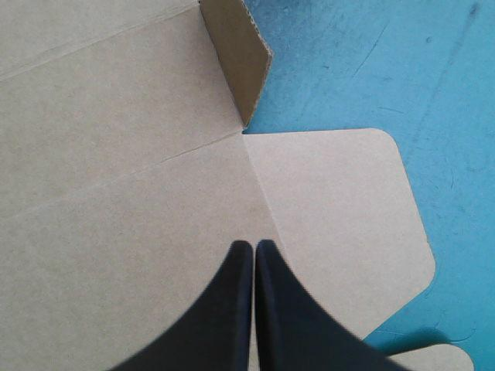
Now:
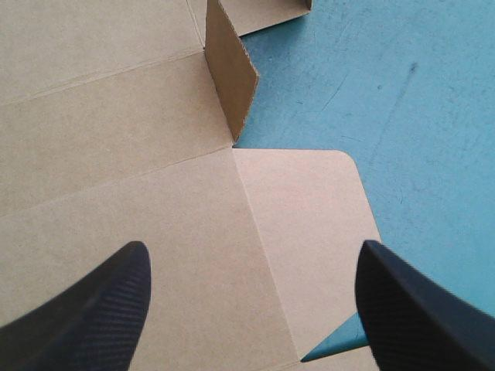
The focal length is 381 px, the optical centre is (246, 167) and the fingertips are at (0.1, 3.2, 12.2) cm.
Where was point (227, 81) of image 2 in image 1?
[231, 52]
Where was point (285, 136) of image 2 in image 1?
[308, 111]
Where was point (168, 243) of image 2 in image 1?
[175, 248]
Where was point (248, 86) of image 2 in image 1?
[258, 64]
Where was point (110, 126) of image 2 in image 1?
[92, 113]
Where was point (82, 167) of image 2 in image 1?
[65, 165]
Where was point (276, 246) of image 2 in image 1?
[300, 246]
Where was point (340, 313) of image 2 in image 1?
[376, 316]
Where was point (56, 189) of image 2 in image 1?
[38, 193]
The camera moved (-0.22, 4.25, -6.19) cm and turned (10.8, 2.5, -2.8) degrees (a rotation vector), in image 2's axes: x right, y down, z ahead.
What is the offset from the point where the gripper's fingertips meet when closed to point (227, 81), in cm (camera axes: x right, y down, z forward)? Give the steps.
Same point in image 1: (231, 52)
Lens distortion: small
With the camera's turn undone = (231, 52) rotated by (-10.8, -2.5, 2.8) degrees = (219, 126)
Parallax in y = 126 − 81 = 45 px
Pixels from centre = 126 − 167 = -41 px
Depth = (focal length × move down − pixels from centre × move ahead) / parallax = (381 × 4.25 − (-41) × (-6.19)) / 45 = (1619.25 − 253.79) / 45 = 1365.46 / 45 = 30.3 cm
Right of the camera = (x − centre x) × depth / focal length = (227 − 246) × 30.3 / 381 = -1.5 cm
Down from the camera = (y − centre y) × depth / focal length = (81 − 167) × 30.3 / 381 = -6.8 cm
From the fingertips = (right, down, depth) − fingertips = (-1.5, -6.8, 30.3) − (0.1, 3.2, 12.2) = (-1.6, -10.0, 18.1) cm
Is that point where the fingertips would close? no
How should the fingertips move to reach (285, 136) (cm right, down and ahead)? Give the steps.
Same point in image 1: (308, 111)
Lens distortion: small
With the camera's turn undone = (308, 111) rotated by (-10.8, -2.5, 2.8) degrees = (291, 186)
Parallax in y = 186 − 136 = 50 px
Pixels from centre = 186 − 167 = 19 px
Depth = (focal length × move down − pixels from centre × move ahead) / parallax = (381 × 4.25 − 19 × (-6.19)) / 50 = (1619.25 − (-117.61)) / 50 = 1736.86 / 50 = 34.7 cm
Right of the camera = (x − centre x) × depth / focal length = (285 − 246) × 34.7 / 381 = 3.6 cm
Down from the camera = (y − centre y) × depth / focal length = (136 − 167) × 34.7 / 381 = -2.8 cm
From the fingertips = (right, down, depth) − fingertips = (3.6, -2.8, 34.7) − (0.1, 3.2, 12.2) = (3.5, -6.0, 22.5) cm
Is that point where the fingertips would close? no
